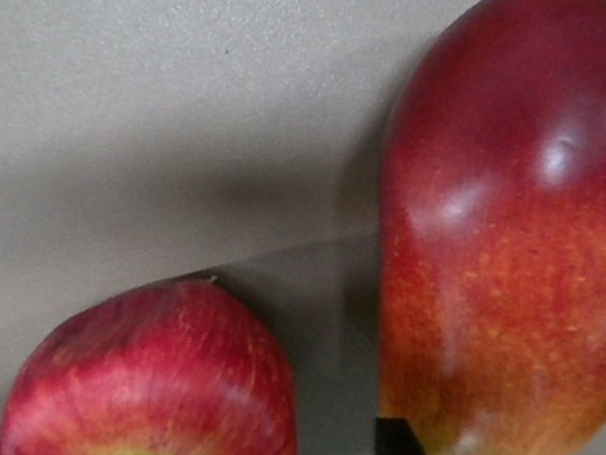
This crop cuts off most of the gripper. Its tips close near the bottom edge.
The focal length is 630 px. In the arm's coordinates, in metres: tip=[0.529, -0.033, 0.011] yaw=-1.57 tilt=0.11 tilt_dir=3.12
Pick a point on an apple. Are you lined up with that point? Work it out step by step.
Apple: at (147, 444)
Going straight down, the gripper lands at: (196, 436)
Gap right in the image ~ -0.006 m
Gap up in the image ~ 0.024 m
Image right, in the arm's axes = (cos(yaw), sin(yaw)) = (cos(-1.57), sin(-1.57)) = (0.001, -1.000)
Image up, in the arm's axes = (-sin(yaw), cos(yaw)) = (1.000, 0.001)
Move = gap right * image right + gap up * image up = -0.006 * (0.001, -1.000) + 0.024 * (1.000, 0.001) = (0.024, 0.006) m
Target = tip + move = (0.529, -0.033) + (0.024, 0.006) = (0.553, -0.027) m
Distance to move = sqrt(0.024**2 + 0.006**2) = 0.025 m
Lined up (within 0.02 m)? 0.025 >= 0.02, so no
